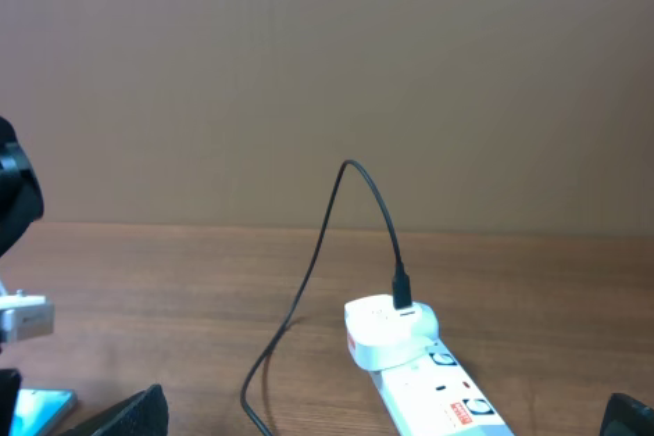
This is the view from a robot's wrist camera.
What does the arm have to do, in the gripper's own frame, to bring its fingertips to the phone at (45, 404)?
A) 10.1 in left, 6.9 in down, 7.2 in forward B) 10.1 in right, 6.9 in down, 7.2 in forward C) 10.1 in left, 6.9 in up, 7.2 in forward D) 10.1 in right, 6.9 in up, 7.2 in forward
A
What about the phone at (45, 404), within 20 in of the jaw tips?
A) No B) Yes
B
